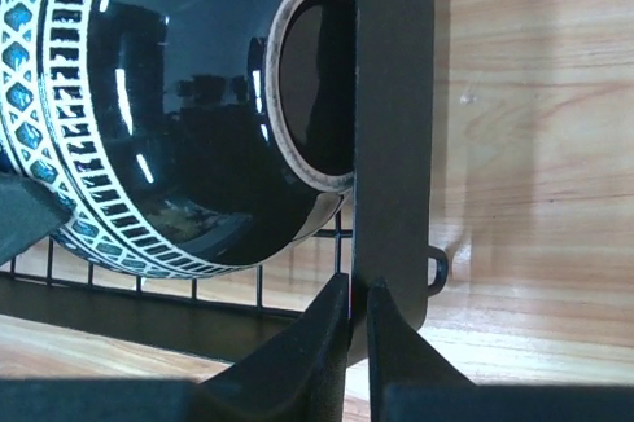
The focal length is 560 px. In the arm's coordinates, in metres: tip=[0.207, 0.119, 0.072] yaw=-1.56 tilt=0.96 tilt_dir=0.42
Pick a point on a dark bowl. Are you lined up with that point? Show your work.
Dark bowl: at (164, 16)
Going straight down, the gripper lands at: (450, 266)
Offset right in the picture ≈ -0.016 m
Offset up in the picture ≈ 0.060 m
Picture right, in the arm's axes = (cos(yaw), sin(yaw)) = (cos(-1.56), sin(-1.56)) = (0.011, -1.000)
Picture up, in the arm's axes = (-sin(yaw), cos(yaw)) = (1.000, 0.011)
Move = offset right · picture right + offset up · picture up = -0.016 · (0.011, -1.000) + 0.060 · (1.000, 0.011) = (0.060, 0.017) m
Target = tip + move = (0.207, 0.119) + (0.060, 0.017) = (0.267, 0.136) m
Distance to move = √(0.060² + 0.017²) = 0.062 m
Lined up (within 0.02 m)? 0.062 ≥ 0.02, so no
